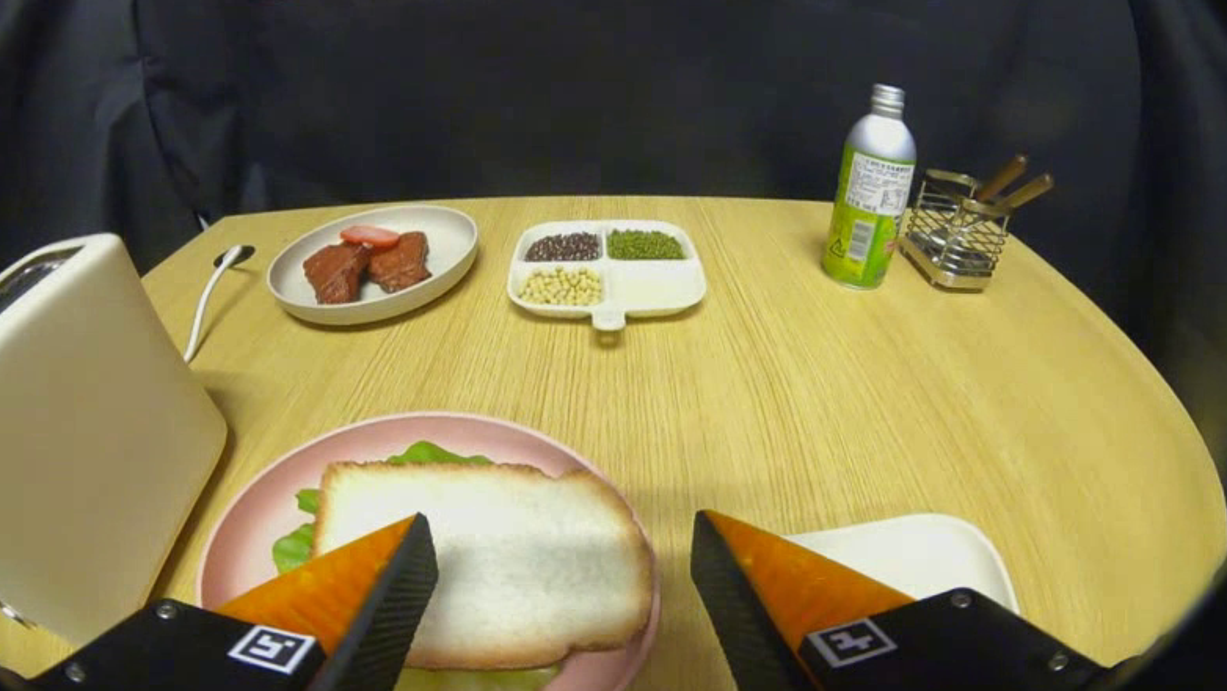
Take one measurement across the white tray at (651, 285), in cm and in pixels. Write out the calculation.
Actual span ≈ 16.9 cm
Edge pixels: (509, 275), (703, 275)
Span in the image = 703 - 509 = 194 px
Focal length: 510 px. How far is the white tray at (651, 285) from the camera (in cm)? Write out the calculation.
Distance from the camera = focal length × actual span / span in the image = 510 × 16.9 / 194 = 44.4 cm
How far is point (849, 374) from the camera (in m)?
0.32
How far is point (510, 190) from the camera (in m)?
0.77
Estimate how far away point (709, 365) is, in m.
0.34
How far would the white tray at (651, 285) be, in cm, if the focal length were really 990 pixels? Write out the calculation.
Distance from the camera = focal length × actual span / span in the image = 990 × 16.9 / 194 = 86.2 cm
